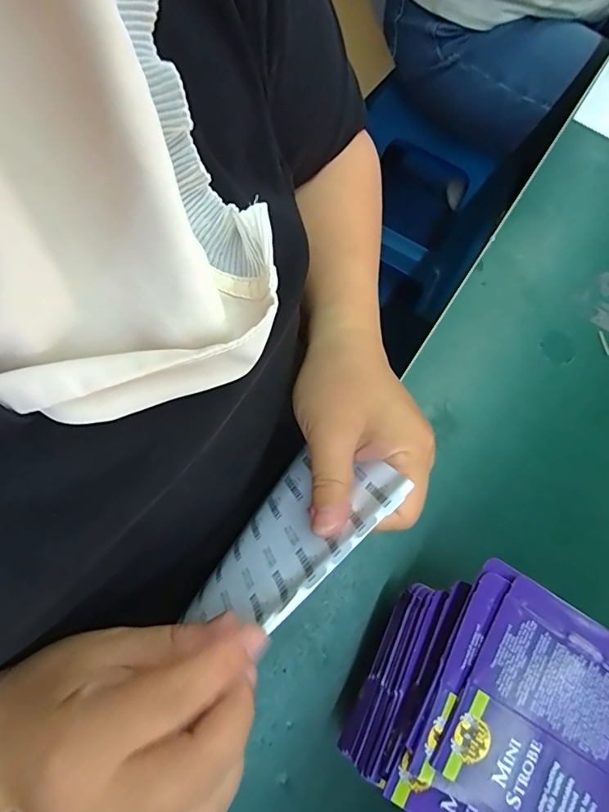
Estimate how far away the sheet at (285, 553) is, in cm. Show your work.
Opposite edges: (205, 622), (366, 462)
True span: about 11.7 cm
Span in the image = sqrt((366 - 205)^2 + (622 - 462)^2) = 227 px
Focal length: about 470 px
Depth = focal length * true span / span in the image = 470 * 11.7 / 227 = 24.2 cm
